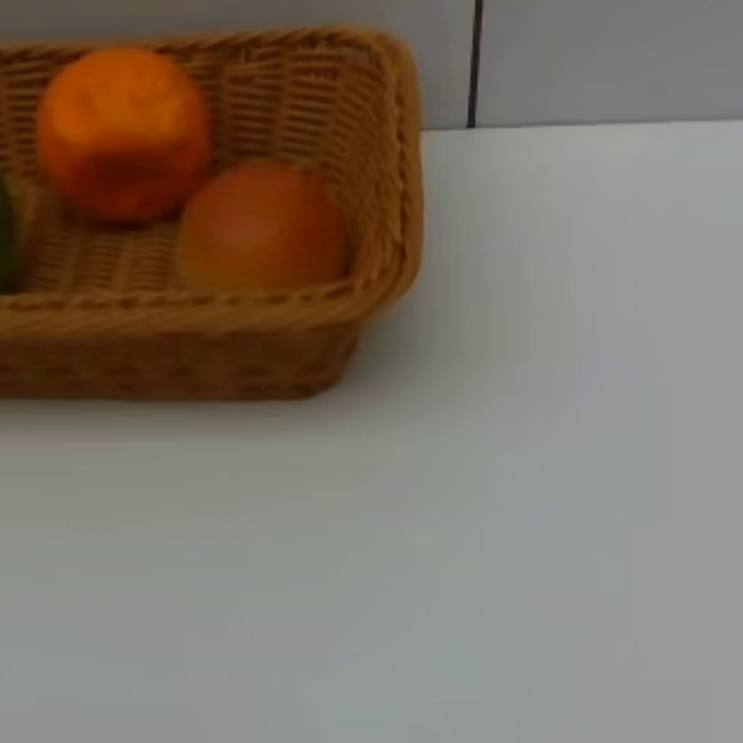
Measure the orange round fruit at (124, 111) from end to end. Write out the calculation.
Real size ~ 7.1 cm
Edge pixels: (124, 47), (124, 222)
Size in the image = 222 - 47 = 175 px
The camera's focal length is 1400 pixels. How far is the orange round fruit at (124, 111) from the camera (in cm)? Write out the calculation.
Distance from the camera = focal length * real size / size in the image = 1400 * 7.1 / 175 = 56.8 cm
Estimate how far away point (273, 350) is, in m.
0.508
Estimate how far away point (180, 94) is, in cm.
57.3
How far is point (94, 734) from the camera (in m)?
0.446
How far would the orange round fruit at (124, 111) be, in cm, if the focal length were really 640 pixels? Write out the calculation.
Distance from the camera = focal length * real size / size in the image = 640 * 7.1 / 175 = 26.0 cm
